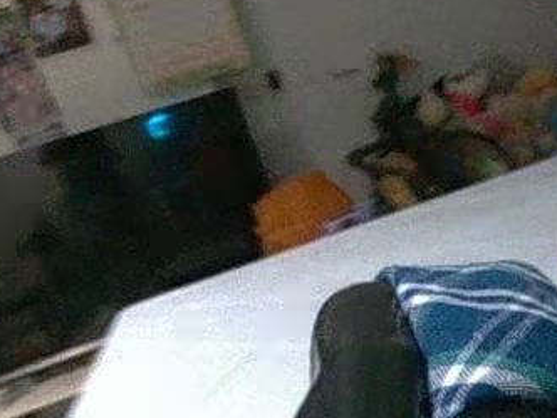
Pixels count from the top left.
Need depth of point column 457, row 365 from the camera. 2.6 inches
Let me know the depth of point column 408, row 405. 2.4 inches
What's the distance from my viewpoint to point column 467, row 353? 2.6 inches
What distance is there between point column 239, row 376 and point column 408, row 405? 21.7 inches
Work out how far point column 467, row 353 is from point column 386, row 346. 0.3 inches
